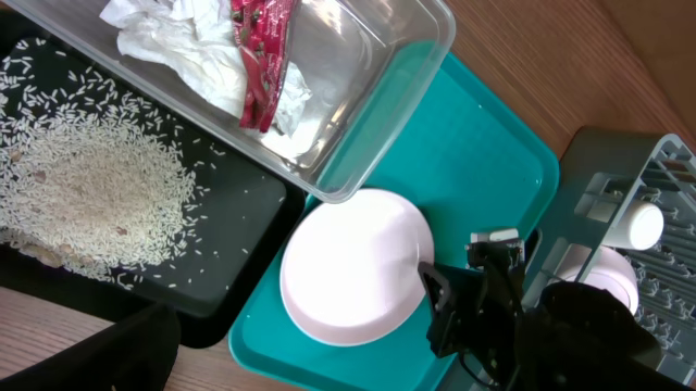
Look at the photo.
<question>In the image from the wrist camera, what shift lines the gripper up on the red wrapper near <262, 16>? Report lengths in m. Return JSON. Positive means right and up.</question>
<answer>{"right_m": -0.070, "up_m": 0.078}</answer>
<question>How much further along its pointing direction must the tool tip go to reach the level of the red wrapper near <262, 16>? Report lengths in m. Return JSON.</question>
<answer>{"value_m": 0.248}</answer>
